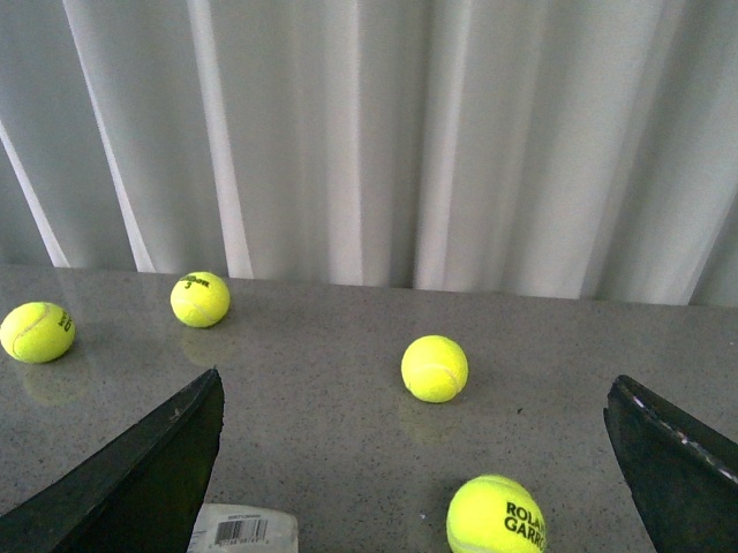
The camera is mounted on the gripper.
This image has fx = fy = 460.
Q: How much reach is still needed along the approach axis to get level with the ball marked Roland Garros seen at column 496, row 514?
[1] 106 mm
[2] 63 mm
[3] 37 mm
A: [1] 106 mm
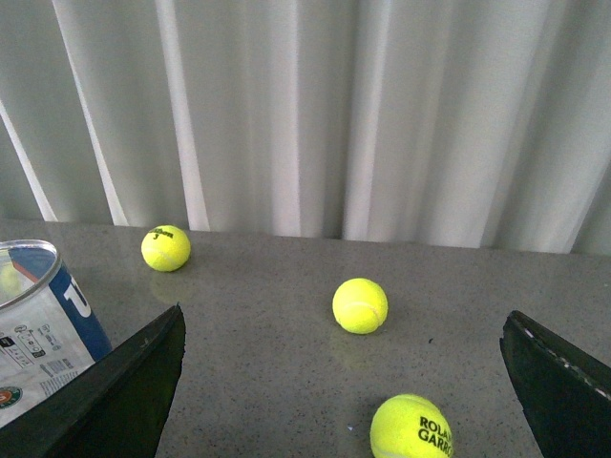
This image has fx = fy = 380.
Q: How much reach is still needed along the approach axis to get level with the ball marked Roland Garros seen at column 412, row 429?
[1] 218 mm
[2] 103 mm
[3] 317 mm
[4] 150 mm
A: [2] 103 mm
